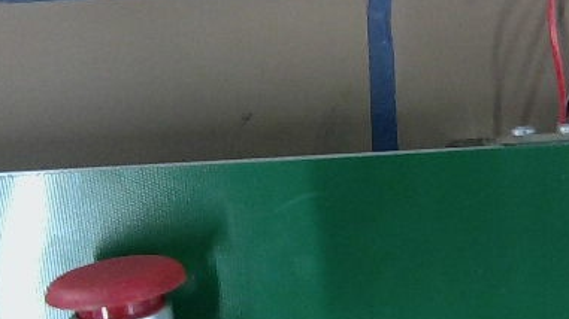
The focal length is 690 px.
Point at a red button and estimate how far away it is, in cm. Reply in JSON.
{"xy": [114, 289], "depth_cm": 19.7}
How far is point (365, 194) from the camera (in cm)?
21.5
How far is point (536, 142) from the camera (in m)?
0.214
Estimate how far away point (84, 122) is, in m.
0.284
